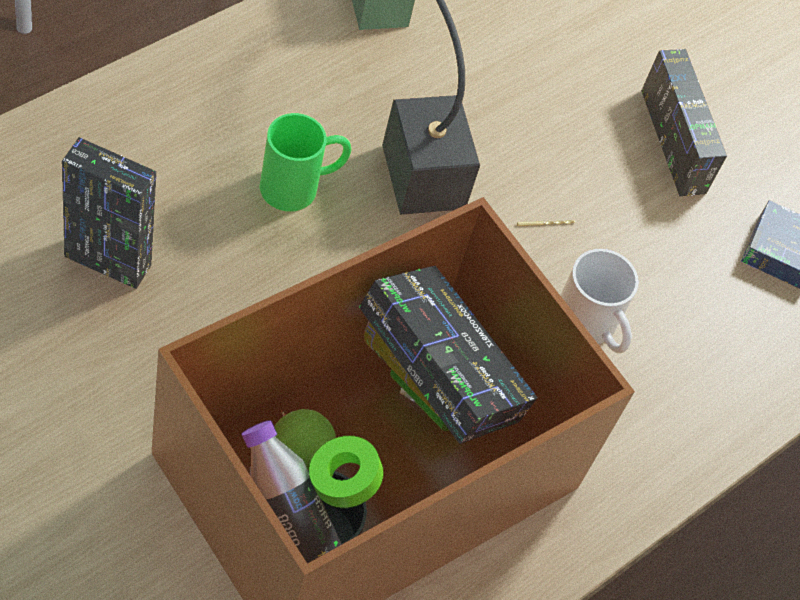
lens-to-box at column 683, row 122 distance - 6.4 feet
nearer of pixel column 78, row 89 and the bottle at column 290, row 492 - the bottle at column 290, row 492
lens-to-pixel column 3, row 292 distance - 5.8 feet
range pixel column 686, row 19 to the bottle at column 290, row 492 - 3.2 feet
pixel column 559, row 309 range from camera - 5.3 feet
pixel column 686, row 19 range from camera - 7.1 feet
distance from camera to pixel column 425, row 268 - 5.5 feet
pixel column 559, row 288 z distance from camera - 6.2 feet
